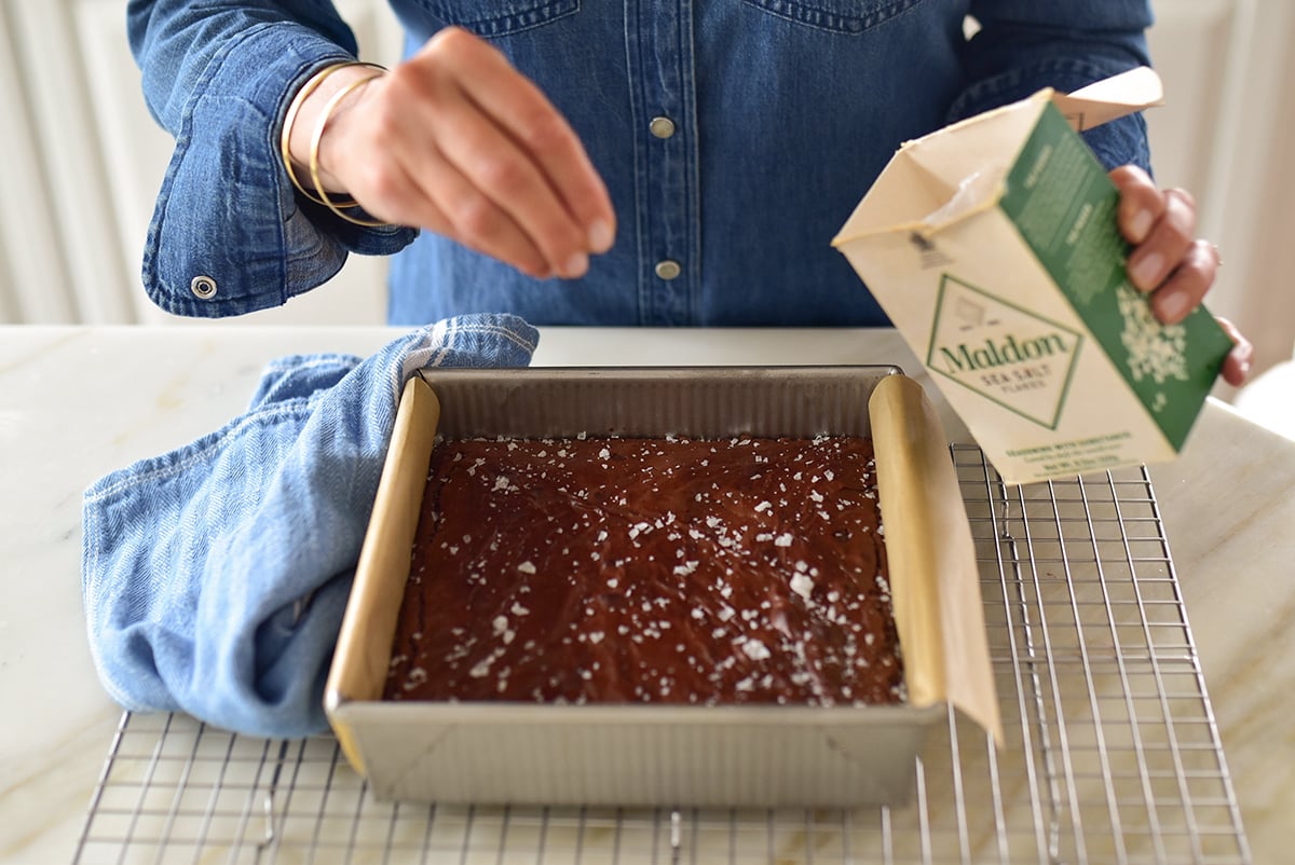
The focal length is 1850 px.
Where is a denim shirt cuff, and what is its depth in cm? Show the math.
Position in the image: (246, 189)
Edges: (231, 314), (270, 24)
Apparent size = √((270 − 231)² + (314 − 24)²) = 293 px
True size ≈ 13.7 cm
Distance = focal length × true size / apparent size = 1850 × 13.7 / 293 = 86.5 cm
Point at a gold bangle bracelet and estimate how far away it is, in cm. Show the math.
Position in the image: (316, 154)
Edges: (335, 94), (338, 215)
Apparent size = √((338 − 335)² + (215 − 94)²) = 121 px
True size ≈ 5.2 cm
Distance = focal length × true size / apparent size = 1850 × 5.2 / 121 = 79.5 cm
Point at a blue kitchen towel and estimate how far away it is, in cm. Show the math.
Position in the image: (257, 537)
Edges: (121, 701), (462, 316)
Apparent size = √((462 − 121)² + (701 − 316)²) = 514 px
True size ≈ 22.0 cm
Distance = focal length × true size / apparent size = 1850 × 22.0 / 514 = 79.2 cm
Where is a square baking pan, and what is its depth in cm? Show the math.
Position in the image: (672, 735)
Edges: (336, 657), (972, 563)
Apparent size = √((972 − 336)² + (657 − 563)²) = 643 px
True size ≈ 24.4 cm
Distance = focal length × true size / apparent size = 1850 × 24.4 / 643 = 70.2 cm
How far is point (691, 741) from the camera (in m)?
0.68
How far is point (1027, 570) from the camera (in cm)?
81.2
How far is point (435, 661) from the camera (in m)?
0.73
